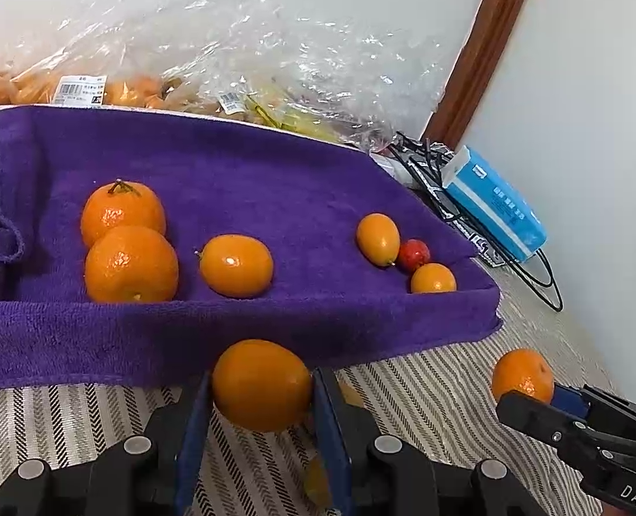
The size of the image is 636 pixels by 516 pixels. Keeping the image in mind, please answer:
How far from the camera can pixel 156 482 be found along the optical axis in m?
0.06

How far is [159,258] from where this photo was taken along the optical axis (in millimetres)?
136

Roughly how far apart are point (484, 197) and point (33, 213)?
0.46m

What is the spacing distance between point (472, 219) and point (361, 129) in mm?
182

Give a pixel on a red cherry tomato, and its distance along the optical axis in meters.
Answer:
(414, 254), 0.260 meters

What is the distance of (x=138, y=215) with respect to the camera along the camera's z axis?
15.1cm

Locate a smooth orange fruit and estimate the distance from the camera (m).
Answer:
(236,265), 0.167 m

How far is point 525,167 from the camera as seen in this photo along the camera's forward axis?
579 millimetres

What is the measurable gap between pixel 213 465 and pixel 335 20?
21.80 inches

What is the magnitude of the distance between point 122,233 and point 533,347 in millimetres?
356

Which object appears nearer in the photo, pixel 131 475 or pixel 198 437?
pixel 131 475

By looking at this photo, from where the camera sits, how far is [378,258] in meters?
0.26

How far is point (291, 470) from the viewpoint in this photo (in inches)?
5.00

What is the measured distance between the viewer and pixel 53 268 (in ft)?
0.46

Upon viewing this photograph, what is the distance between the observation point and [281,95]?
0.36 m

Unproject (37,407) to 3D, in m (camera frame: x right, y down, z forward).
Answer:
(-0.104, 0.056, 0.096)

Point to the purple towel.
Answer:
(209,336)

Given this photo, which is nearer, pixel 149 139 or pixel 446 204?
pixel 149 139

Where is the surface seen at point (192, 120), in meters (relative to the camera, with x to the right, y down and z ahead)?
(-0.100, -0.116, 0.271)

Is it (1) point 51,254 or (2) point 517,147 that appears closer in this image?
(1) point 51,254
